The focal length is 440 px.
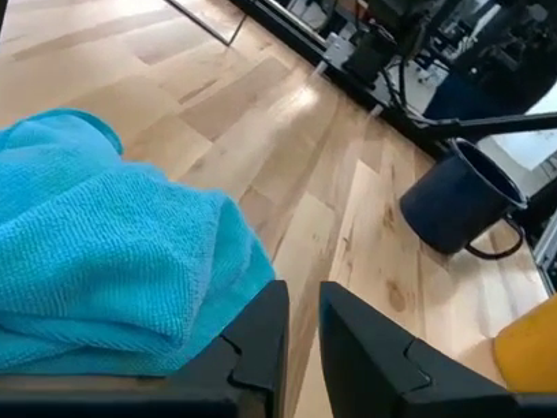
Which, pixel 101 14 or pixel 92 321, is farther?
pixel 101 14

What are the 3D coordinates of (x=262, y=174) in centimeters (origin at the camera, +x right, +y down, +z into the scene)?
(-1.4, -3.0, 38.7)

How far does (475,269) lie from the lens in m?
0.508

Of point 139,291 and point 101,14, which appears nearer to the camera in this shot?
point 139,291

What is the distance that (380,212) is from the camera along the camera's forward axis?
0.467 metres

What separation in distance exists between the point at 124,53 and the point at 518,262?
55.3 cm

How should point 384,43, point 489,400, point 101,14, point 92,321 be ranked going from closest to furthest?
point 489,400, point 92,321, point 101,14, point 384,43

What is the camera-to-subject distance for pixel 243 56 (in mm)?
553

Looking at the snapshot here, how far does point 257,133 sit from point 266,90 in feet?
0.351

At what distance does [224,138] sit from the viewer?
39.1cm

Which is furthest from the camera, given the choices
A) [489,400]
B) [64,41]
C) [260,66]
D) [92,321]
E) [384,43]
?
[384,43]

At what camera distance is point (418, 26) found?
0.657 m

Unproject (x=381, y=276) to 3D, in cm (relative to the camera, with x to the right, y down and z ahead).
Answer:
(8.8, 5.8, 37.8)

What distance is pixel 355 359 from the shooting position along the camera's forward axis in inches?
2.93

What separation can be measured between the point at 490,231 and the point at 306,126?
0.323 metres

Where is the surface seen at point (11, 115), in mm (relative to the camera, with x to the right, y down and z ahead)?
(-162, -57, 266)

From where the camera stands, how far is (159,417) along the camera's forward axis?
0.034m

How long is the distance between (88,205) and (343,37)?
666 mm

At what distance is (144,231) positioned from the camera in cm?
18.5

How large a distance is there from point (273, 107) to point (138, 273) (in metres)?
0.355

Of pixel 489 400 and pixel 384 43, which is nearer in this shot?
pixel 489 400

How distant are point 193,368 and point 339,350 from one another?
3.2cm

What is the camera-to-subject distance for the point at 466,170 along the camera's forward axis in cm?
44.1
